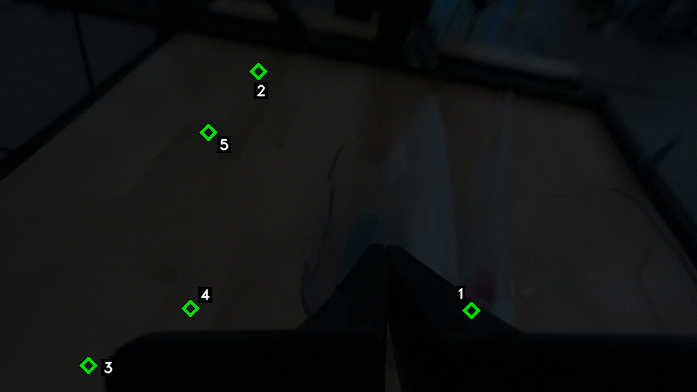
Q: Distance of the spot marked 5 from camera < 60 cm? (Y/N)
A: Y.
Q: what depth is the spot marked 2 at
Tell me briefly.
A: 53.8 cm or so.
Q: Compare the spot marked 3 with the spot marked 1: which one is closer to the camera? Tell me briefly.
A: The spot marked 1, by the look of it.
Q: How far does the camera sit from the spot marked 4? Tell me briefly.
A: Close to 28.0 cm.
